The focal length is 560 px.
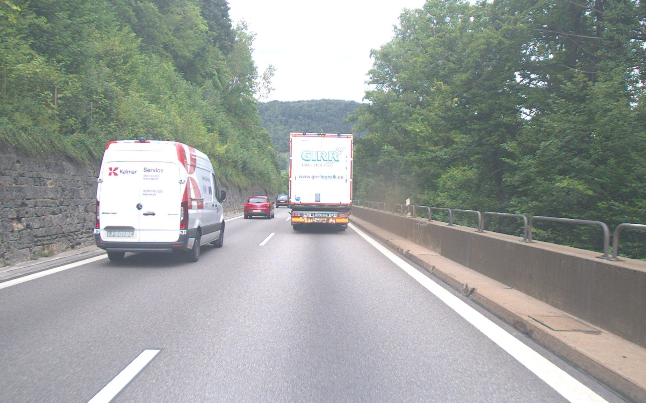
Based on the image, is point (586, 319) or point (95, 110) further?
point (95, 110)

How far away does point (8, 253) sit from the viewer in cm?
1133

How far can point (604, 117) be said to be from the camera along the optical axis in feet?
65.1

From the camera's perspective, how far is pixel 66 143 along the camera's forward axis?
15.3m

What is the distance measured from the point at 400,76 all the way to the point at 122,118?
31935 mm

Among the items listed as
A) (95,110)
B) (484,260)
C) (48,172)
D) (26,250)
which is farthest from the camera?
(95,110)

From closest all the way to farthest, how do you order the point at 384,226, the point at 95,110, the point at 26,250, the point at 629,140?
the point at 26,250
the point at 629,140
the point at 95,110
the point at 384,226

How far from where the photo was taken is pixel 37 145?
530 inches

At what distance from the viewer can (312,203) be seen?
22095 millimetres

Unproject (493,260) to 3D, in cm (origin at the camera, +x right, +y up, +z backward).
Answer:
(305, -100, -1004)

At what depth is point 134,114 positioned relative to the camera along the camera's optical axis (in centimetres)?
2257

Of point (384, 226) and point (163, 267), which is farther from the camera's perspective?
point (384, 226)

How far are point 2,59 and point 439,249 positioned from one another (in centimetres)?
1129

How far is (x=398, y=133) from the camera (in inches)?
2318

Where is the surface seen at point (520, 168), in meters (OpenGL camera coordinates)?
(8.44, 1.36, -24.05)

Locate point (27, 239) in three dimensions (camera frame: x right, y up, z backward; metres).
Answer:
(-6.36, -0.78, -12.20)

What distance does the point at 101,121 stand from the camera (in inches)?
697

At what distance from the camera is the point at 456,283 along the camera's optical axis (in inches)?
385

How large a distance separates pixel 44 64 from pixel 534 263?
1356 centimetres

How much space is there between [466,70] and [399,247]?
12.2 meters

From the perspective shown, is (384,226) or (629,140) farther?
(384,226)

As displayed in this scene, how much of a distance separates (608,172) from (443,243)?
6346mm

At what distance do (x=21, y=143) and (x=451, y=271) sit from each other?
9.84 meters
